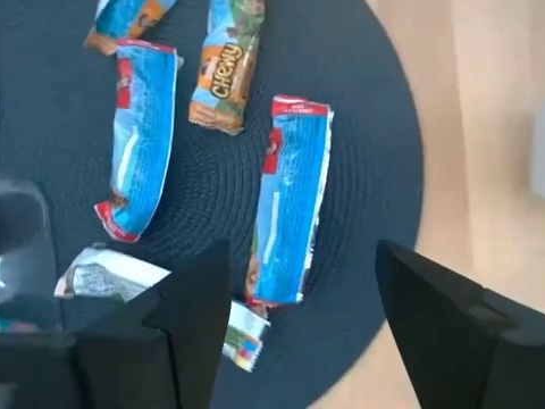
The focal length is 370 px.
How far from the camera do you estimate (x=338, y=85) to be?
0.805ft

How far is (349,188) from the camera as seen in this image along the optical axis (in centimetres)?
24.5

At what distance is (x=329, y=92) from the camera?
24.5 cm

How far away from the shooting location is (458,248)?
246mm

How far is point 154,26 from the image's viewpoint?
0.240 m

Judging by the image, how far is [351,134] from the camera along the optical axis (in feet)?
0.802

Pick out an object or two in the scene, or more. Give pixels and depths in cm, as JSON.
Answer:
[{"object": "blue bar", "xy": [287, 199], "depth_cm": 22.0}]

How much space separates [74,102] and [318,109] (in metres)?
0.167

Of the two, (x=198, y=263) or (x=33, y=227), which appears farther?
(x=33, y=227)

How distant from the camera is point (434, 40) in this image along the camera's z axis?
0.246 metres

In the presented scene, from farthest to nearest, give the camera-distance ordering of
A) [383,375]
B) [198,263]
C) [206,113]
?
[383,375] > [206,113] > [198,263]

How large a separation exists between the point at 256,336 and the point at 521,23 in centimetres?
26.7

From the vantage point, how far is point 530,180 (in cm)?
23.7

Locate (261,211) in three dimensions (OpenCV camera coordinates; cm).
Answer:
(-0.7, 0.5, 23.0)

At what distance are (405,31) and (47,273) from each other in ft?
0.967

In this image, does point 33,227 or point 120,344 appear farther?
point 33,227

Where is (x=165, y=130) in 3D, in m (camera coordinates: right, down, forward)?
(-0.065, -0.045, 0.223)

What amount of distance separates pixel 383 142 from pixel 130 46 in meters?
0.169
